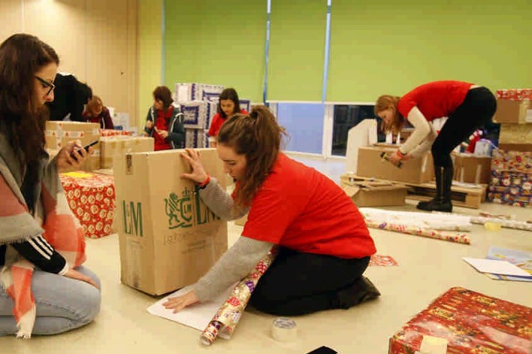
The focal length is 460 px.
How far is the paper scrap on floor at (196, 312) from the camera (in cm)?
182.1
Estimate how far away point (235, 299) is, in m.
1.678
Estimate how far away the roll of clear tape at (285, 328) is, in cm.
165.9
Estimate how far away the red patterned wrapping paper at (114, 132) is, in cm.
486.1
